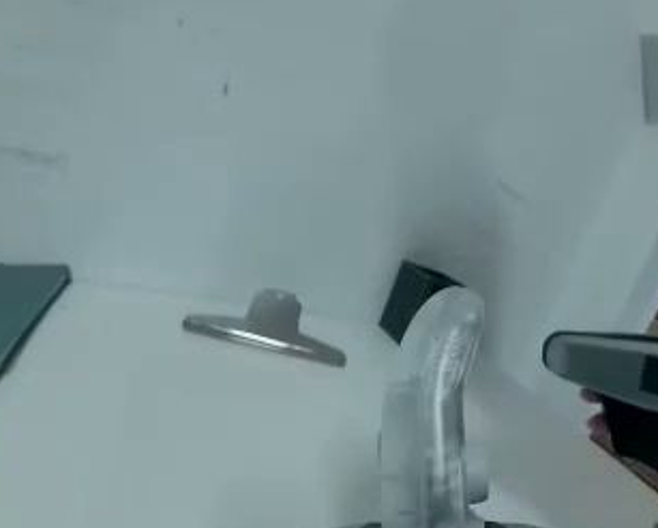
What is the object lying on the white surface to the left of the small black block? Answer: It appears to be a wide metal bulldog clip.
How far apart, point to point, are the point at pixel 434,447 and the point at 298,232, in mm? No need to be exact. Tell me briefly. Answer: Close to 452 millimeters.
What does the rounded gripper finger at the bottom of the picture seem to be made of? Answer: It seems to be made of a translucent plastic or similar material.
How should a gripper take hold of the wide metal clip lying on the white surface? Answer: It should grasp the clip by its raised central tab and lift it gently.
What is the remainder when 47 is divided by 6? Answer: The remainder is 5.
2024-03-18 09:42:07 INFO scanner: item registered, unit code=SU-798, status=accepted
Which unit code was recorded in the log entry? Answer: The recorded unit code was SU-798.
